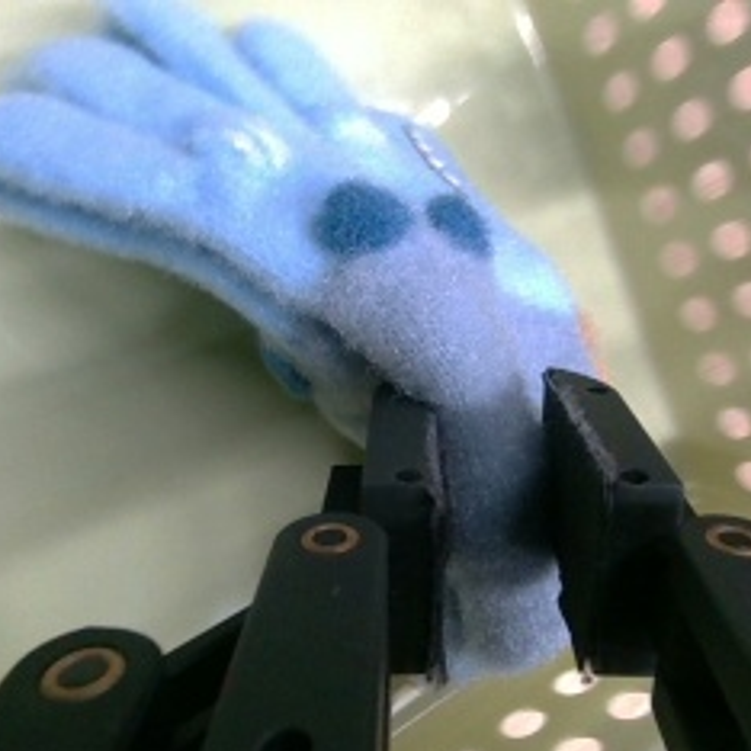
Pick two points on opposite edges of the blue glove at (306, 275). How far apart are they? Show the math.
Physical size ~ 9.1 cm
Endpoints: (70, 43), (537, 502)
Size in pixels = sqrt((537 - 70)**2 + (502 - 43)**2) = 655 px
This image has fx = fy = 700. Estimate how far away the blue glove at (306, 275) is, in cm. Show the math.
Depth = focal length * physical size / size in pixels = 700 * 9.1 / 655 = 9.7 cm
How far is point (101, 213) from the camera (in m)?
0.089
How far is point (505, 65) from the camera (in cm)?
18.8
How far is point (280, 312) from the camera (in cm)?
8.8
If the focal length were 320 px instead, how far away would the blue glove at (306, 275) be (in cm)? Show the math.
Depth = focal length * physical size / size in pixels = 320 * 9.1 / 655 = 4.4 cm
